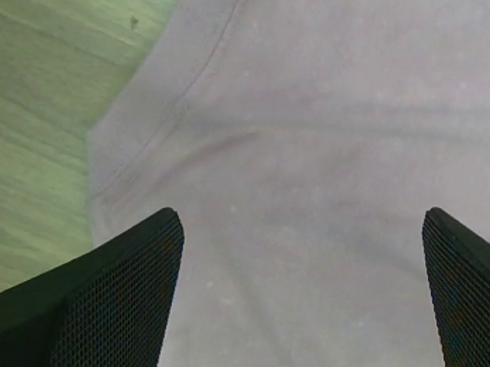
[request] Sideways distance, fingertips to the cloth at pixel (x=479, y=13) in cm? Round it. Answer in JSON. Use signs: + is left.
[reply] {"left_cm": -8}
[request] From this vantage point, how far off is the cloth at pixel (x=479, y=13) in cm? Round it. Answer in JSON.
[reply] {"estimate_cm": 24}
